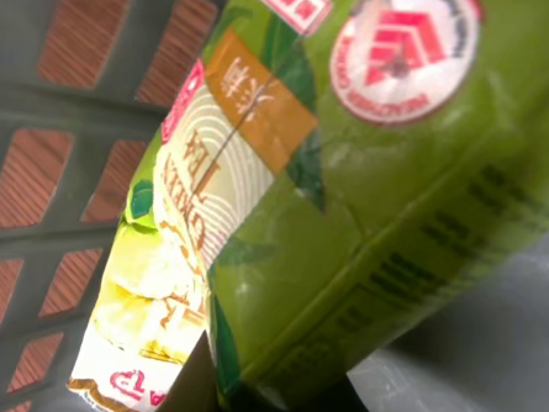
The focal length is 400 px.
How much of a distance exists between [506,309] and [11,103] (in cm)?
11.3

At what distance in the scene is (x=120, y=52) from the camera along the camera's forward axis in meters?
0.082

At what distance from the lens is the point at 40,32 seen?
2.68 inches

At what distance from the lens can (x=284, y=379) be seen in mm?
62

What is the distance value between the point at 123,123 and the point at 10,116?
0.026 m

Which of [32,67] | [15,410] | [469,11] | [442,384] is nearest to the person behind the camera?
[469,11]

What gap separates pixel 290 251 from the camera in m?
0.060

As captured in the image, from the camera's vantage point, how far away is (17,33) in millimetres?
65

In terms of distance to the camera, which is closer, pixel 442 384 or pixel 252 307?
pixel 252 307

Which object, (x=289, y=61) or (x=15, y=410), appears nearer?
(x=289, y=61)

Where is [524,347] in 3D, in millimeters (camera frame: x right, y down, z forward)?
(57, 32, 94)

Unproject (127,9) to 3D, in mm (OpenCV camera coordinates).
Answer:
(-29, -39, 77)

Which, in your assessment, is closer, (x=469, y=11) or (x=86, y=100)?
(x=469, y=11)

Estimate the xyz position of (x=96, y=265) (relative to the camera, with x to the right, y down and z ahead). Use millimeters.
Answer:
(-55, 18, 121)

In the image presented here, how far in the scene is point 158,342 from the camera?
0.097m

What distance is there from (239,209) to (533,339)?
0.248 feet

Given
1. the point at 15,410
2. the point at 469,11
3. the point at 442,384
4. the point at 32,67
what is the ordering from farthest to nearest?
the point at 15,410, the point at 442,384, the point at 32,67, the point at 469,11

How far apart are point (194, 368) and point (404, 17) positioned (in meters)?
0.062

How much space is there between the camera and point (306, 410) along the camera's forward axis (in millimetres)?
60

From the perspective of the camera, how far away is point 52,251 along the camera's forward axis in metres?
0.104

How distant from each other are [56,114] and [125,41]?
0.021 m

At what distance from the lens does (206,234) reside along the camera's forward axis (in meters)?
0.070
